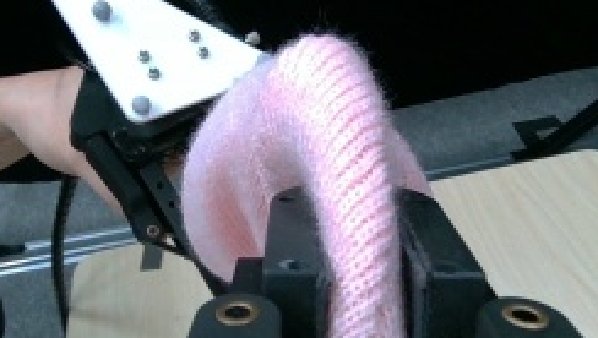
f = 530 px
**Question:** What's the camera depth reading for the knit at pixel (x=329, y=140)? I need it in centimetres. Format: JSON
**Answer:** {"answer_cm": 9.1}

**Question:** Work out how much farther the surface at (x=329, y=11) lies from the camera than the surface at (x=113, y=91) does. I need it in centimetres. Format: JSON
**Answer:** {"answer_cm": 92.0}

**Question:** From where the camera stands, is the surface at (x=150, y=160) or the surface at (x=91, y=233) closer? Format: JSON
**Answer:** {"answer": "surface at (x=150, y=160)"}

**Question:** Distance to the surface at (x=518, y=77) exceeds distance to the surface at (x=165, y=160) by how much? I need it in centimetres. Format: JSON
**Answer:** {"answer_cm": 112.4}

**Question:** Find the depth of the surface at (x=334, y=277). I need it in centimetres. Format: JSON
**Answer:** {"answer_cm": 8.3}

